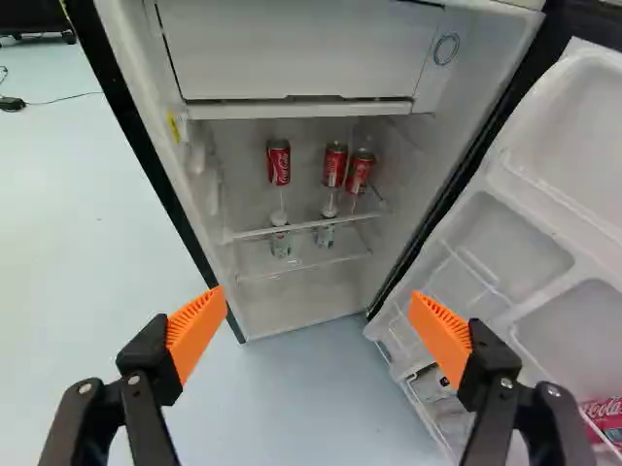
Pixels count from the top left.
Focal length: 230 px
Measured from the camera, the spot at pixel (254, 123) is 22.5 in away.
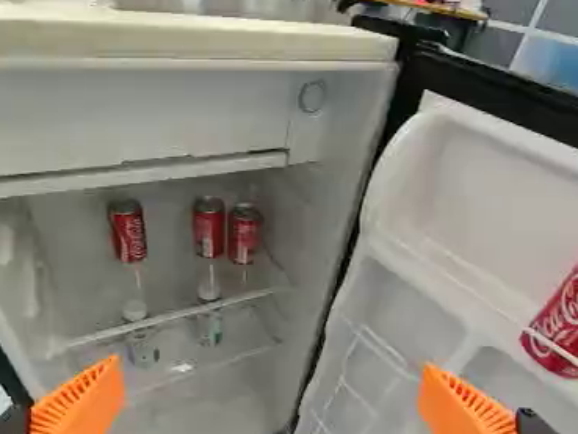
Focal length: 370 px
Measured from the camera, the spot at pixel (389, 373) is 16.8 in away.
